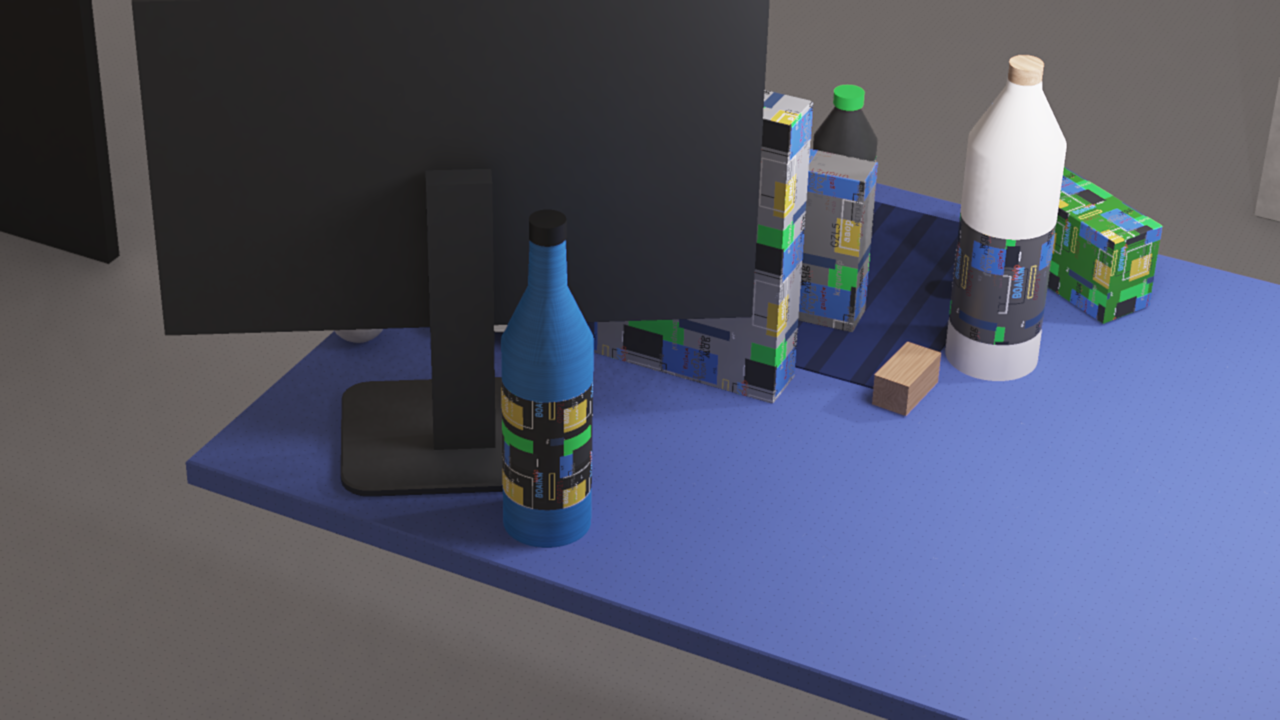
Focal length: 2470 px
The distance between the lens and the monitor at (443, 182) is 2.05m.
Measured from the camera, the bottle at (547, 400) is 2.01m away.
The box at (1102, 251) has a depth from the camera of 2.38m.
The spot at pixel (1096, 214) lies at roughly 2.40m from the camera.
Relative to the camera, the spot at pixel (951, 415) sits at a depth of 2.28m.
